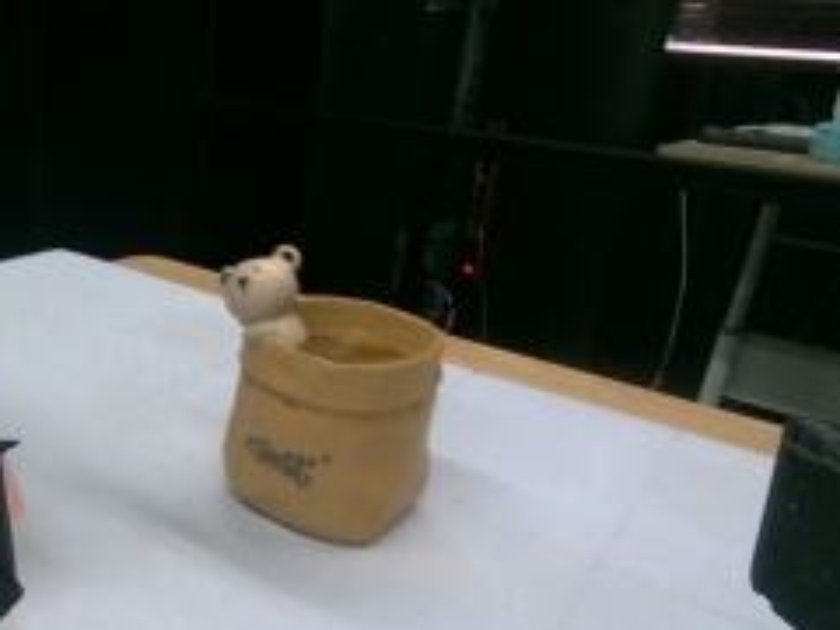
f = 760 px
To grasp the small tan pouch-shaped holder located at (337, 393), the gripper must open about 7.4 cm.
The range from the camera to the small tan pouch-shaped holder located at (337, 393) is 26.7 cm.
